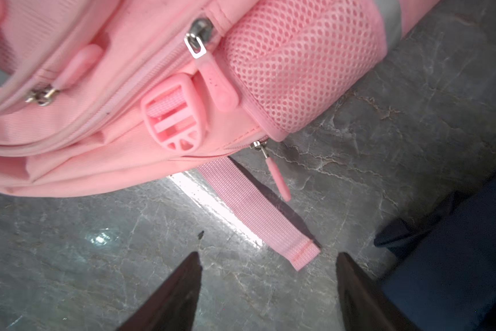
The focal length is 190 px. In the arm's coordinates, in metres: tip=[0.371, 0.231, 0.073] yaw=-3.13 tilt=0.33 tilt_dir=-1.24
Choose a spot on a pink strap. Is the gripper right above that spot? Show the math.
Pink strap: pixel (254, 213)
Spot straight below the gripper: (272, 211)
Error right in the picture ≈ -0.014 m
Error up in the picture ≈ -0.002 m
Picture right, in the arm's axes = (cos(yaw), sin(yaw)) = (cos(-3.13), sin(-3.13)) = (-1.000, -0.012)
Picture up, in the arm's axes = (-sin(yaw), cos(yaw)) = (0.012, -1.000)
Move = error right × picture right + error up × picture up = -0.014 × (-1.000, -0.012) + (-0.002) × (0.012, -1.000) = (0.014, 0.002) m
Goal = tip + move = (0.371, 0.231) + (0.014, 0.002) = (0.385, 0.233) m
Distance to move = √(0.014² + 0.002²) = 0.014 m
Lined up (within 0.02 m)? 0.014 < 0.02, so yes
